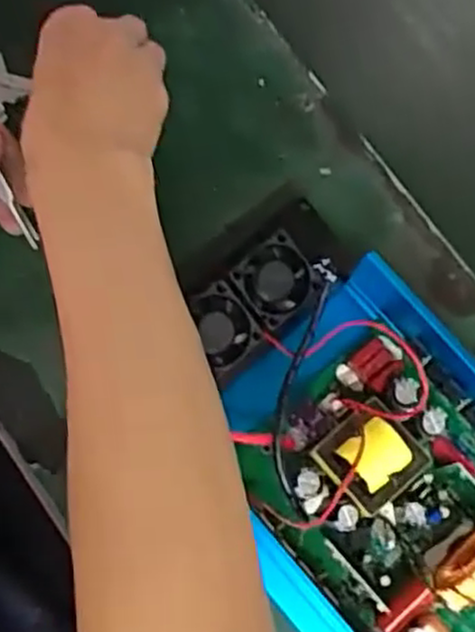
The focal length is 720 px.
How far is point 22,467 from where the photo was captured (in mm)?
396

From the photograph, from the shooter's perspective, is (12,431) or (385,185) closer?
(12,431)

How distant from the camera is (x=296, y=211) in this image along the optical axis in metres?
0.417

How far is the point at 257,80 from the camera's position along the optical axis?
0.481 m

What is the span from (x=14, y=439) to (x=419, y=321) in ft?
0.762

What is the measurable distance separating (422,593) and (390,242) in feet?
0.679

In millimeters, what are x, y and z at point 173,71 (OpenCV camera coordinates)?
(-42, -162, 493)

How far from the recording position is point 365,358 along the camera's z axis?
1.303ft

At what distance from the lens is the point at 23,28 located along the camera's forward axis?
57.2 cm

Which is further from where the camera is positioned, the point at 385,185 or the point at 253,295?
the point at 385,185

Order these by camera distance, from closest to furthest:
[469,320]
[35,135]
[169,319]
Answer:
1. [169,319]
2. [35,135]
3. [469,320]

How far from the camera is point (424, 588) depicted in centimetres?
34.7

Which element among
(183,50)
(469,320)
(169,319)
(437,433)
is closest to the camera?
(169,319)

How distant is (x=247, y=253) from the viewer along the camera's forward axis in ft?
1.265

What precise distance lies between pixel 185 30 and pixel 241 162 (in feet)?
0.339

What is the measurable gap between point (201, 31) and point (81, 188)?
217 millimetres

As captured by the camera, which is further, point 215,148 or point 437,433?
point 215,148

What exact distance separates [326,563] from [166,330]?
0.537ft

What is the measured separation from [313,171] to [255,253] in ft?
0.330

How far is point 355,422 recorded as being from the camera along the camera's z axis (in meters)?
0.379

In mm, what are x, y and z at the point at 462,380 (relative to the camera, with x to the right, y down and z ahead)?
(123, 36, 393)

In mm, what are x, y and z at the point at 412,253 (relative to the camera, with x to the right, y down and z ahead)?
(106, -37, 444)

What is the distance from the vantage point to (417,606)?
34.9 centimetres
